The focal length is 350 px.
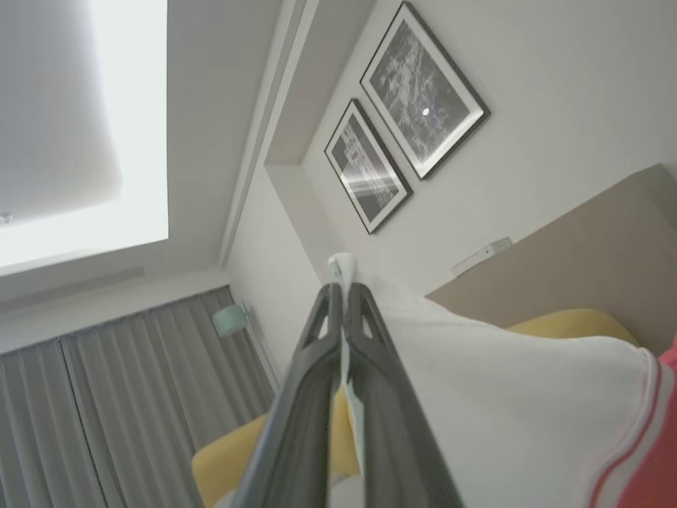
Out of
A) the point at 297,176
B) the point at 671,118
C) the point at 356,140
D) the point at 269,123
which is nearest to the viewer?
the point at 671,118

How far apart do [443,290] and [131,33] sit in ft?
5.796

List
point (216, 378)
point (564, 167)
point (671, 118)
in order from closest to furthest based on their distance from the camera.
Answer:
point (671, 118) → point (564, 167) → point (216, 378)

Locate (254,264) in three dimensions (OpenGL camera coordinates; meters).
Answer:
(-0.708, -0.093, -2.906)

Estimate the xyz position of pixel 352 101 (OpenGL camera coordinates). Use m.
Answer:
(0.072, 0.791, -1.816)

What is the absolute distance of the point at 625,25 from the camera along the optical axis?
3.005 feet

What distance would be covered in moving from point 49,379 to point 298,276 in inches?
93.11

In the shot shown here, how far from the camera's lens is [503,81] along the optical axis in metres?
1.216

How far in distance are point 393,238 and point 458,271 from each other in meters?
0.652

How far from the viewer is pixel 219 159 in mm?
2373

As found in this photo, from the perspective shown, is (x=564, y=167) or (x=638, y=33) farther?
(x=564, y=167)

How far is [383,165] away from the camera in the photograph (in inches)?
68.33

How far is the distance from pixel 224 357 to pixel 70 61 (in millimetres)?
2645

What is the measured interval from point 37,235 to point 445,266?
2.737 m

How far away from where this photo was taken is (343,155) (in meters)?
1.966

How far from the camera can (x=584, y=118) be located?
3.416 feet

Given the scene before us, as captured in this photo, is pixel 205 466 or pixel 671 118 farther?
pixel 205 466

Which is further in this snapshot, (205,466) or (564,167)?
(205,466)

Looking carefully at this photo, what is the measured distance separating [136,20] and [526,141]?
1.702 m

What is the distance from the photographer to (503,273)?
3.519ft

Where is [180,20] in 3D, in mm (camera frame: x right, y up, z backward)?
(-698, 1035, -1540)

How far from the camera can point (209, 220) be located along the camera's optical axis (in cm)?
293.4

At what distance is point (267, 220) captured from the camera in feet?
8.008
